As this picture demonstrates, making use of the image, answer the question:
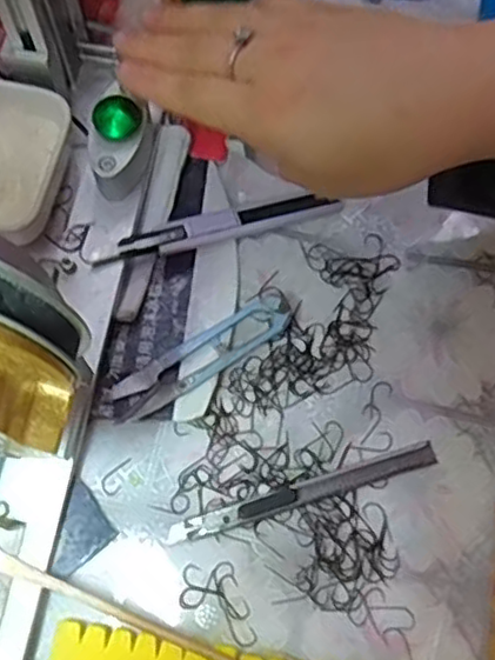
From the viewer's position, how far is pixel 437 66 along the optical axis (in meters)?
0.285

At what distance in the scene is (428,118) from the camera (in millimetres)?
290

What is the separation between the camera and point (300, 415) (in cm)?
35.8

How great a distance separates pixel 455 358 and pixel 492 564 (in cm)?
9.9

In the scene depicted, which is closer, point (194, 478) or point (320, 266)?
point (194, 478)

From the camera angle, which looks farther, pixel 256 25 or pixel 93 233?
pixel 93 233

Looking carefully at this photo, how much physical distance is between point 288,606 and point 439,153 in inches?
8.12

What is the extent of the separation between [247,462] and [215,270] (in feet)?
0.334

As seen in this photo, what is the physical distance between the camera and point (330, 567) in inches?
13.18

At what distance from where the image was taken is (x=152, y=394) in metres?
0.350

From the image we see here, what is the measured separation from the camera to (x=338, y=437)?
0.355 metres

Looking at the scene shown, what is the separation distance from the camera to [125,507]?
0.340m

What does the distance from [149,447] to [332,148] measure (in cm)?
16.3

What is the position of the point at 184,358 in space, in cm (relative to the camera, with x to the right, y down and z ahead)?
(-3.2, 1.5, 35.8)

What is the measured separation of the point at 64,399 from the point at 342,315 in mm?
188

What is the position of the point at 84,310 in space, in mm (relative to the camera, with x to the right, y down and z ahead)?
(-81, -9, 352)

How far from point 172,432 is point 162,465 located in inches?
0.67

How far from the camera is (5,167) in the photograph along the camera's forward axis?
0.363 meters

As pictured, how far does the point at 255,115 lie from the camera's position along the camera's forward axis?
12.03 inches

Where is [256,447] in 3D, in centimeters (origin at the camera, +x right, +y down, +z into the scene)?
(0.4, 5.8, 35.2)
